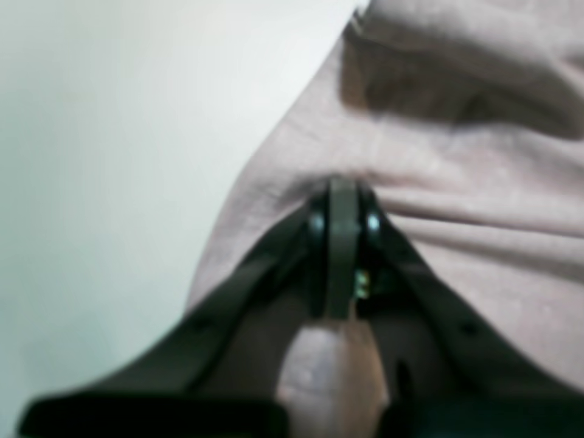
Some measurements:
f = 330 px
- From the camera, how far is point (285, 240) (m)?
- 0.092m
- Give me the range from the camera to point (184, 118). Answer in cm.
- 11.9cm
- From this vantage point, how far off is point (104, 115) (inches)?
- 4.8in
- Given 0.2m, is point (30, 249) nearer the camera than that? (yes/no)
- yes
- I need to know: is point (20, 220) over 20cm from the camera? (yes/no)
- no
